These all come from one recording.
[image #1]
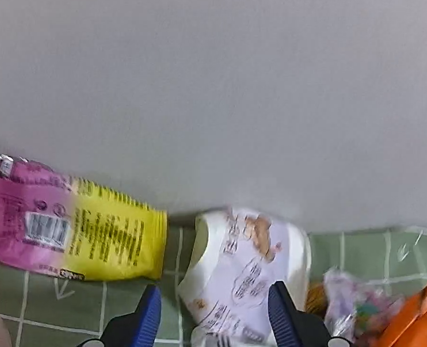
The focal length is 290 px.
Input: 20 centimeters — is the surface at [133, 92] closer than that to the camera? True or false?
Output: true
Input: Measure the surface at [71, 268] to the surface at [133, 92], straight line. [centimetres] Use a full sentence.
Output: Measured in 3D, the distance from the surface at [71, 268] to the surface at [133, 92] is 10.6 centimeters.
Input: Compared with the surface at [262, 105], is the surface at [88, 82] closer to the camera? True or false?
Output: true
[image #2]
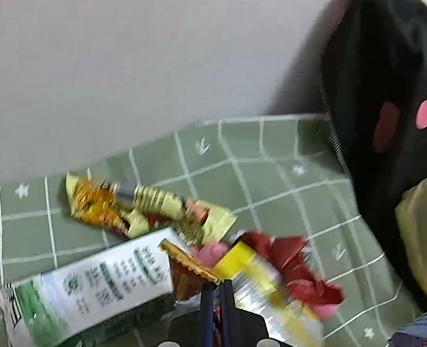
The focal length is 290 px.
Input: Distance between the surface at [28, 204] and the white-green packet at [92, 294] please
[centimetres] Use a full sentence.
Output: The 3D distance between the surface at [28, 204] and the white-green packet at [92, 294] comes to 12.5 centimeters.
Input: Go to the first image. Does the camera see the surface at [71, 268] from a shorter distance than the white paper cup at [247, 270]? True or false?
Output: true
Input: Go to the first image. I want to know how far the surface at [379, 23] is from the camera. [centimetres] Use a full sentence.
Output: Measured from the camera, the surface at [379, 23] is 12.6 centimeters away.
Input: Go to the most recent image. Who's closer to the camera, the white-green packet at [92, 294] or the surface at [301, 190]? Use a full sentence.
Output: Looking at the white-green packet at [92, 294] and the surface at [301, 190], the camera sits closer to the white-green packet at [92, 294].
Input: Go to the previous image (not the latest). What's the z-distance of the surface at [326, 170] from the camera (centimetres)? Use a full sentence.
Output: Along the camera's viewing axis, the surface at [326, 170] is 19.0 centimeters out.
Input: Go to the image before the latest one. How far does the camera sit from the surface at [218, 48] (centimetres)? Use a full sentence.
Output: The depth of the surface at [218, 48] is 13.3 centimeters.
